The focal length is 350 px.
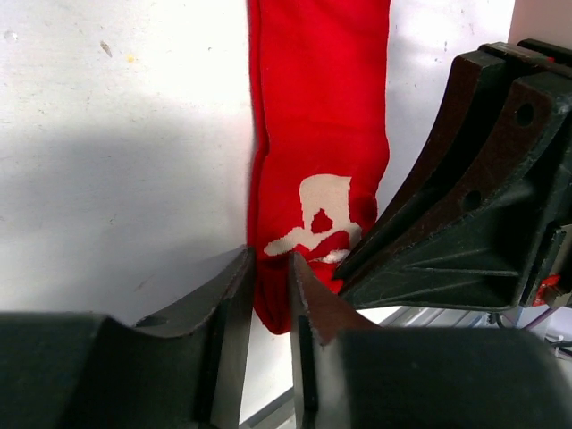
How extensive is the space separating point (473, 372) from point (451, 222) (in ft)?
0.376

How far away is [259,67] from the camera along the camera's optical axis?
0.462 feet

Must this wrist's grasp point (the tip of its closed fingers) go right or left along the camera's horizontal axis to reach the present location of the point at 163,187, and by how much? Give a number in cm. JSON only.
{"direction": "left", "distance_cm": 3.8}

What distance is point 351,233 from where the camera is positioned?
0.191 metres

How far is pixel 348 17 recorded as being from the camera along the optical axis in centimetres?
16.4

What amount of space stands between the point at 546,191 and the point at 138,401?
0.446 feet

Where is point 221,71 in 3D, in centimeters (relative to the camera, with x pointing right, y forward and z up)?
(-2.4, 13.1, 5.5)

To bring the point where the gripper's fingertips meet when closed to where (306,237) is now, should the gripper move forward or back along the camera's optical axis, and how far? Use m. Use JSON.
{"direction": "forward", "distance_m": 0.023}

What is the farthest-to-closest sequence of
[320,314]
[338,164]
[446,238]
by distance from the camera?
[338,164] > [446,238] > [320,314]

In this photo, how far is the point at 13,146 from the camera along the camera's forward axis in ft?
0.312

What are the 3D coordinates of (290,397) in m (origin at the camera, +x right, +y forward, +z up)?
(0.003, 0.193, -0.100)

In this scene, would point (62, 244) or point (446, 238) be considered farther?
point (446, 238)

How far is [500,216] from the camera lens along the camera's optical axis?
141mm

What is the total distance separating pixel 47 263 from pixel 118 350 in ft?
0.260

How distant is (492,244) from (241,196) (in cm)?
11.0

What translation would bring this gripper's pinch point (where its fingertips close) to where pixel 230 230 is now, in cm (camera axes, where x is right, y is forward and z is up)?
(-1.7, -0.2, 1.2)

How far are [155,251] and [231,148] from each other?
0.050 metres

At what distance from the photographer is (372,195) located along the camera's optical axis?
0.634ft

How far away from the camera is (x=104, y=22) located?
0.104m

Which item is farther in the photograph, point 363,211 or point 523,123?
point 363,211

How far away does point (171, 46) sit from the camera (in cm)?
11.8

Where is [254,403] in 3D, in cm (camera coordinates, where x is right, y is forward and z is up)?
(-1.5, 17.5, -9.4)

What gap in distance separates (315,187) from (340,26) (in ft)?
0.249

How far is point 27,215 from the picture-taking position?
0.100 meters

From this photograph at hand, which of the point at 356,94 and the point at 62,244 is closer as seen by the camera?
the point at 62,244

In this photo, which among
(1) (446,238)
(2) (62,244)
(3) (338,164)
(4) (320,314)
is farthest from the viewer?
(3) (338,164)

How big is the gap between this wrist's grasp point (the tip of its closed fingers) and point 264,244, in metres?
0.010
